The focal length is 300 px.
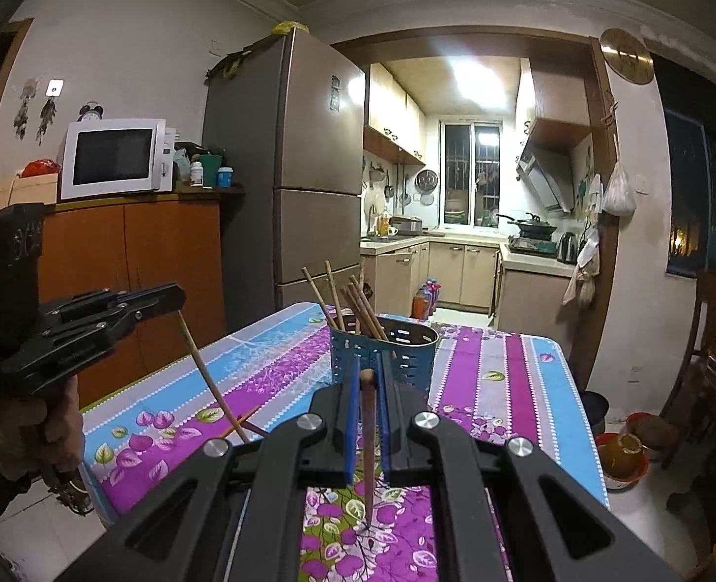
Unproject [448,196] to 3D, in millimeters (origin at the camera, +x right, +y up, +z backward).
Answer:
(1129, 1184, -3522)

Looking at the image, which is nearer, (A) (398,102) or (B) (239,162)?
(B) (239,162)

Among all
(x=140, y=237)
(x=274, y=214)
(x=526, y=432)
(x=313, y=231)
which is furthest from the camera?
(x=313, y=231)

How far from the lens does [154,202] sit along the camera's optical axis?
0.797m

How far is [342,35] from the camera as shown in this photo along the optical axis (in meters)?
1.385

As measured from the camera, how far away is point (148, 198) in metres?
0.772

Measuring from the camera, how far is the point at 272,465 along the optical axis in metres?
0.061

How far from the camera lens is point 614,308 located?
3.580ft

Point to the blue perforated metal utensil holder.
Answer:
(391, 359)

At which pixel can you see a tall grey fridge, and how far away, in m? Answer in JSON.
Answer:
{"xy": [288, 172], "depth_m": 1.009}

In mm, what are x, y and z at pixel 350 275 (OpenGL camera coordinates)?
(-36, 76, -1476)

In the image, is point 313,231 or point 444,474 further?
point 313,231

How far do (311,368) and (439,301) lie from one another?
2945mm

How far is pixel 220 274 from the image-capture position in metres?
1.117

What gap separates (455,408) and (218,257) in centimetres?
101.4

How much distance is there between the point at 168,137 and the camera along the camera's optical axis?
80.5 cm

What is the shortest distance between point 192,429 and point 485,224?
12.121ft

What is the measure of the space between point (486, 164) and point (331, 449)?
387.5 centimetres

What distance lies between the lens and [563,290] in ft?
4.743
